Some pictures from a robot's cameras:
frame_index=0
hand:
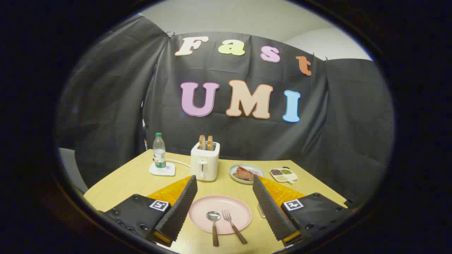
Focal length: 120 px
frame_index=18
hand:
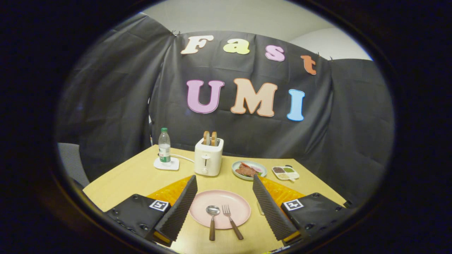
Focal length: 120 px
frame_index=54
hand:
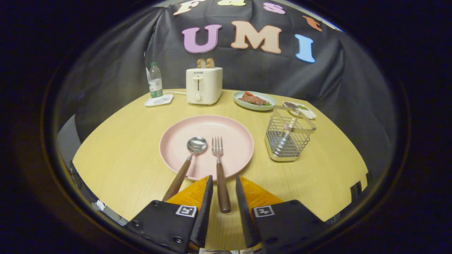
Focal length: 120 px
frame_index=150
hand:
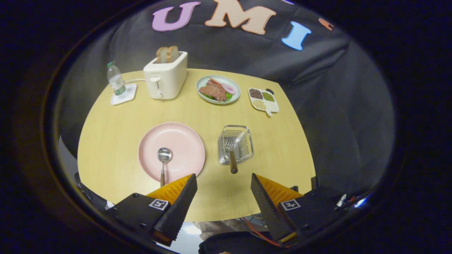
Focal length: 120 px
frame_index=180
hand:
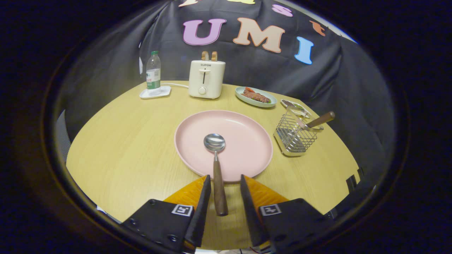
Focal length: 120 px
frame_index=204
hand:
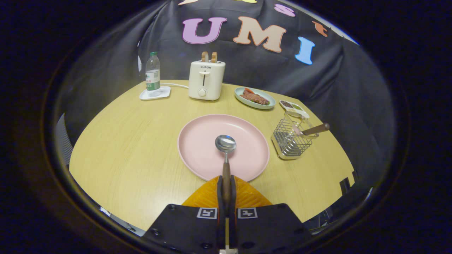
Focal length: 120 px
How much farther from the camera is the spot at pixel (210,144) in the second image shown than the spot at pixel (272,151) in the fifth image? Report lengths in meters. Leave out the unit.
0.378
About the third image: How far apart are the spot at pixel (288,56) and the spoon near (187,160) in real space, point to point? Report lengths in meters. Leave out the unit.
0.928
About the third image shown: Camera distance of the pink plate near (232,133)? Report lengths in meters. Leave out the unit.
0.299
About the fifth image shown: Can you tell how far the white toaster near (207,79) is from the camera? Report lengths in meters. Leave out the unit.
0.368
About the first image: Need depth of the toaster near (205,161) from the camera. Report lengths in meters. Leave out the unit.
0.470
